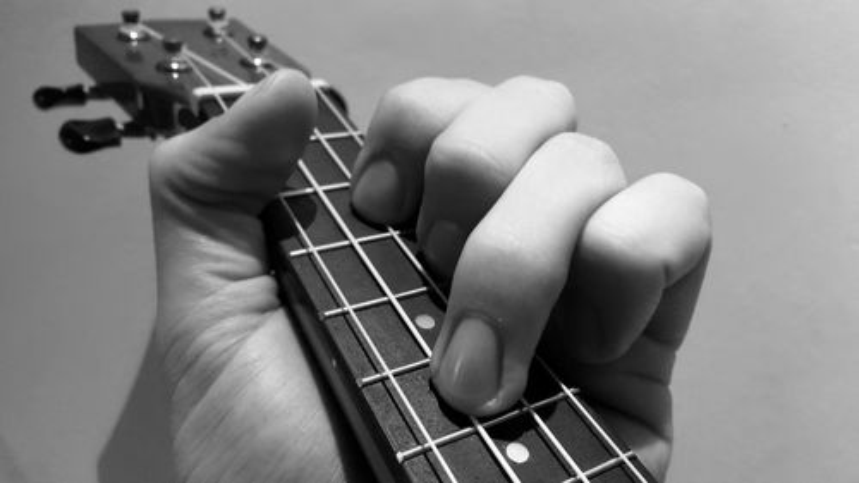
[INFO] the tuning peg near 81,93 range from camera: 343 millimeters
